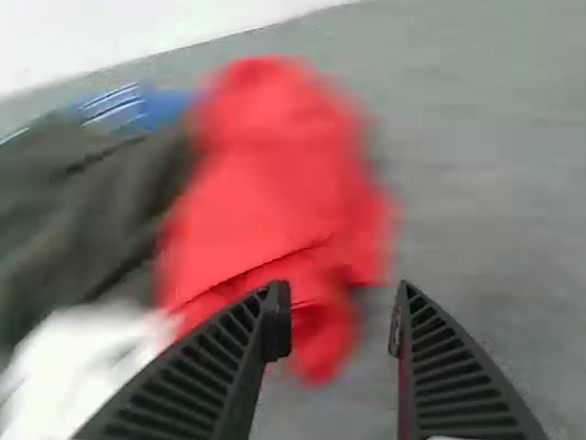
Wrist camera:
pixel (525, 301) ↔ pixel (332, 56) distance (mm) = 296
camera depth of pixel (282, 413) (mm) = 283
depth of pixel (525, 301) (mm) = 290
